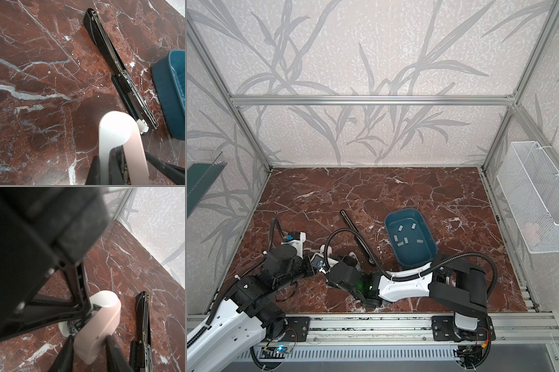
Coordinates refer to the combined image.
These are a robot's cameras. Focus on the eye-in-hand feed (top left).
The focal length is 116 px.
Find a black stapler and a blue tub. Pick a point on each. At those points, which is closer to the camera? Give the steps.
Black stapler: at (106, 47), depth ≈ 24.4 cm
Blue tub: at (167, 94), depth ≈ 30.7 cm
Compare the depths: 24.4 < 30.7
Closer to the camera: black stapler
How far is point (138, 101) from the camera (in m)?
0.250
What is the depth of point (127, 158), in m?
0.091
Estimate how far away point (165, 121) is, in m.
0.337
